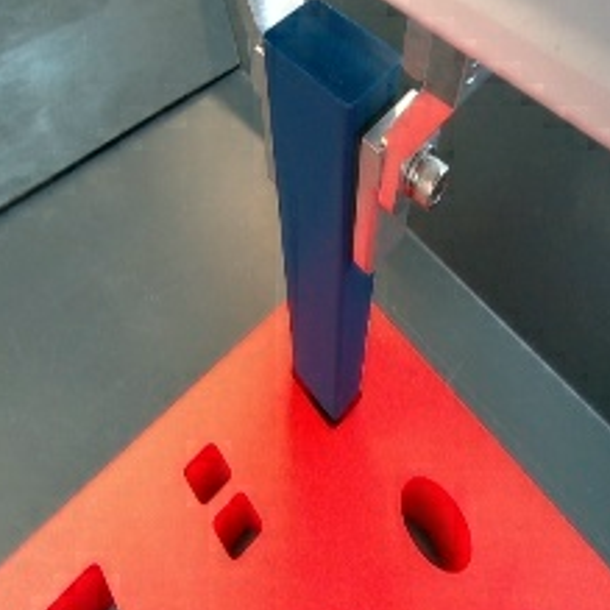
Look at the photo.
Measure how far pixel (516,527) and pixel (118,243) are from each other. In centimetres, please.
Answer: 30.8 centimetres.
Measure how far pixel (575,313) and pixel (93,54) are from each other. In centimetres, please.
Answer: 41.7 centimetres.
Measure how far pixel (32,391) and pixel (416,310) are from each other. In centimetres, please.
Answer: 26.8 centimetres.
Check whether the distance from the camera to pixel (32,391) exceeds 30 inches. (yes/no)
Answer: No.
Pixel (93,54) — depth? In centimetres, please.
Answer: 38.3 centimetres.
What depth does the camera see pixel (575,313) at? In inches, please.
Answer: 10.9 inches.
